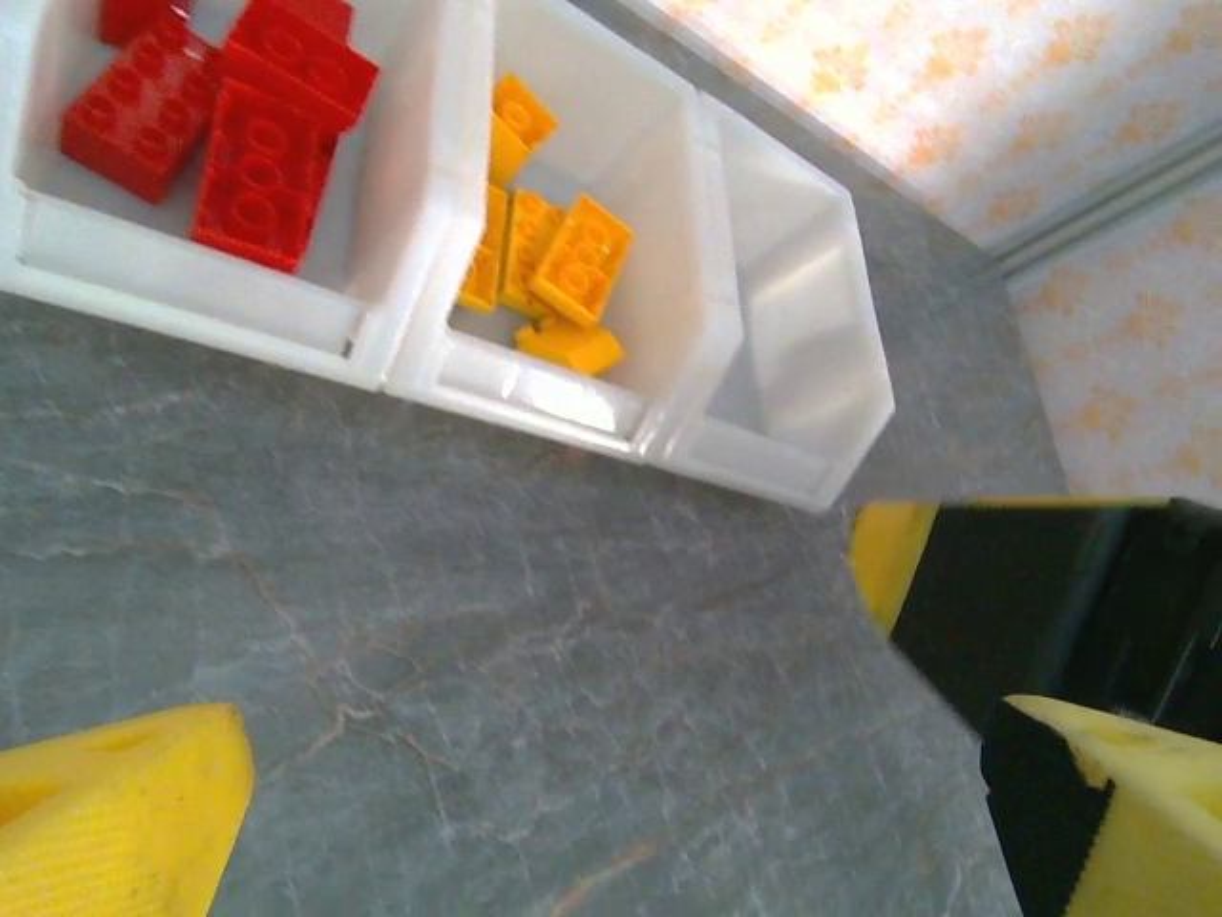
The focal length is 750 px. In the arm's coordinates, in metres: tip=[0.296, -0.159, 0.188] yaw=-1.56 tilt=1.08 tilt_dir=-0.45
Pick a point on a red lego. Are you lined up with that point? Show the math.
Red lego: pixel (138, 123)
Going straight down, the gripper lands at: (237, 791)
Gap right in the image ≈ -0.078 m
Gap up in the image ≈ 0.201 m
Image right, in the arm's axes = (cos(yaw), sin(yaw)) = (cos(-1.56), sin(-1.56)) = (0.011, -1.000)
Image up, in the arm's axes = (-sin(yaw), cos(yaw)) = (1.000, 0.011)
Move = gap right × image right + gap up × image up = -0.078 × (0.011, -1.000) + 0.201 × (1.000, 0.011) = (0.200, 0.080) m
Goal = tip + move = (0.296, -0.159) + (0.200, 0.080) = (0.496, -0.079) m
Distance to move = √(0.200² + 0.080²) = 0.215 m
Lined up (within 0.02 m)? 0.215 ≥ 0.02, so no
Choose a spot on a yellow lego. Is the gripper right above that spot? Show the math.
Yellow lego: pixel (575, 277)
Going straight down, the gripper lands at: (237, 791)
Gap right in the image ≈ 0.089 m
Gap up in the image ≈ 0.207 m
Image right, in the arm's axes = (cos(yaw), sin(yaw)) = (cos(-1.56), sin(-1.56)) = (0.011, -1.000)
Image up, in the arm's axes = (-sin(yaw), cos(yaw)) = (1.000, 0.011)
Move = gap right × image right + gap up × image up = 0.089 × (0.011, -1.000) + 0.207 × (1.000, 0.011) = (0.208, -0.087) m
Goal = tip + move = (0.296, -0.159) + (0.208, -0.087) = (0.504, -0.246) m
Distance to move = √(0.208² + (-0.087)²) = 0.225 m
Lined up (within 0.02 m)? 0.225 ≥ 0.02, so no
